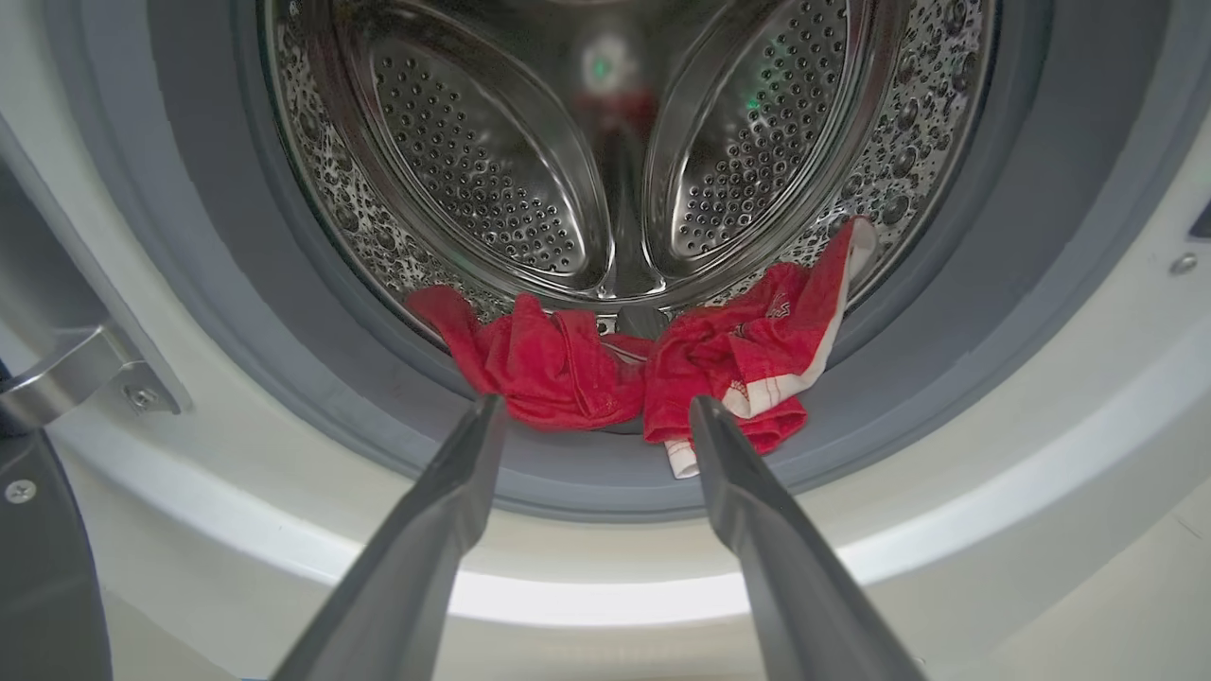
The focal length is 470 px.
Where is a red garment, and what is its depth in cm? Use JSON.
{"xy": [532, 357], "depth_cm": 25.5}
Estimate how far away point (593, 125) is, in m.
0.43
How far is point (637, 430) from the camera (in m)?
0.26
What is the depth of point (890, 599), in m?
0.24
